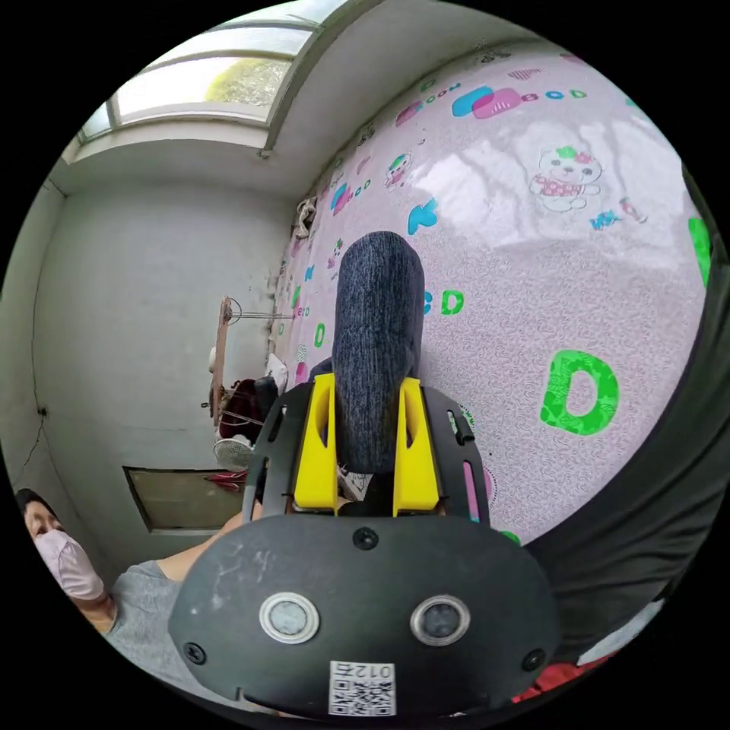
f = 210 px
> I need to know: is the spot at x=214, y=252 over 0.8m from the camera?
Yes
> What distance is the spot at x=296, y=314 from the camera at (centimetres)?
Its depth is about 133.8cm.
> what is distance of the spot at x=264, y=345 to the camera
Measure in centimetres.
Somewhere near 219.6cm.
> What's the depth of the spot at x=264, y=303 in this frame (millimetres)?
It's roughly 2097mm from the lens.
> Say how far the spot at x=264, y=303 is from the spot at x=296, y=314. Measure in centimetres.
~106.9cm
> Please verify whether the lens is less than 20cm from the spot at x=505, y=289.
No
